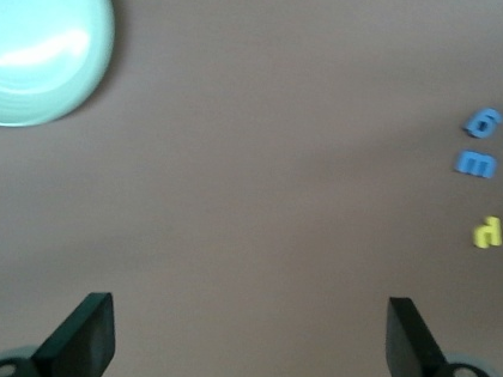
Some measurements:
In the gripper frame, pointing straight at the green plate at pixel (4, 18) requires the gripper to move up.
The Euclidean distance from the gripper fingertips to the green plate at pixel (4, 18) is 16.8 in.
